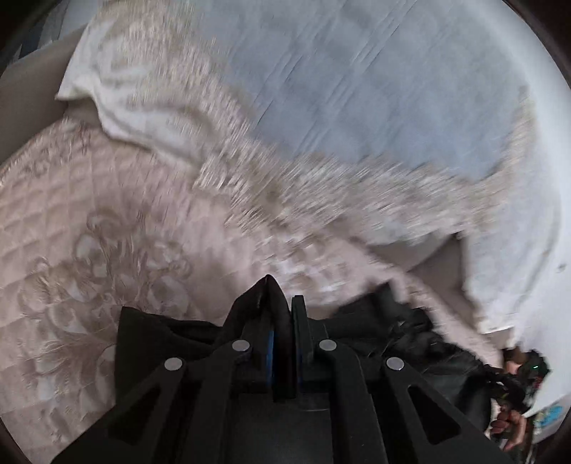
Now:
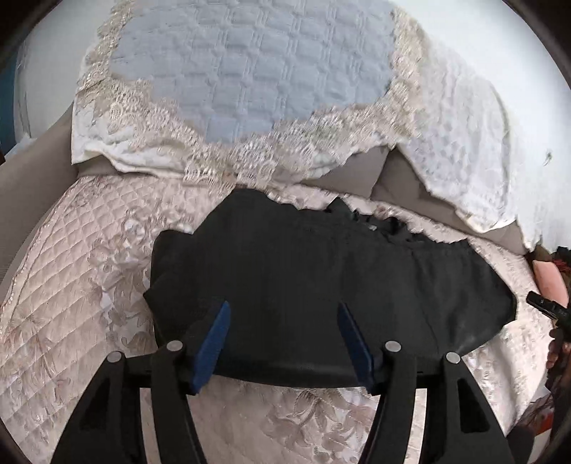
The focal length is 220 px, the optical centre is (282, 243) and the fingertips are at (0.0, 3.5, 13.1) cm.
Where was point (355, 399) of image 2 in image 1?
out of view
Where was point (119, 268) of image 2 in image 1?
[60, 339]
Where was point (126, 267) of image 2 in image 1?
[71, 343]
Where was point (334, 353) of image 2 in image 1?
out of view
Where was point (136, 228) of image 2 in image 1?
[94, 262]
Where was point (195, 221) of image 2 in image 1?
[193, 276]
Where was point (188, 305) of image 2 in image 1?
out of view
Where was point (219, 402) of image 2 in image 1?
out of view
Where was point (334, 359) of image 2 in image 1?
out of view
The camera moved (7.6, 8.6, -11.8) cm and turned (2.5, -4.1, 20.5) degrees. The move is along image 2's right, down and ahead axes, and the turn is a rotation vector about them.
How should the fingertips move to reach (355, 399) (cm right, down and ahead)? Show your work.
In image 1: out of view, so can't triangulate
Depth by eye ≈ 16.5 cm
Right of the camera ≈ 7.0 cm
Down from the camera ≈ 15.1 cm
Offset = (right, down, depth) - fingertips = (7.0, 15.1, 16.5) - (0.0, 3.5, 13.1) = (7.0, 11.6, 3.4) cm
Would the fingertips close on that exact spot? no
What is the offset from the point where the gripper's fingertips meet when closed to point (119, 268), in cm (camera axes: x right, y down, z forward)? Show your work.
In image 1: (60, 339)
Lens distortion: too large to triangulate
Depth by eye ≈ 19.9 cm
Right of the camera ≈ -18.7 cm
Down from the camera ≈ 2.8 cm
Offset = (right, down, depth) - fingertips = (-18.7, 2.8, 19.9) - (0.0, 3.5, 13.1) = (-18.7, -0.7, 6.8) cm
Would the fingertips close on that exact spot? no
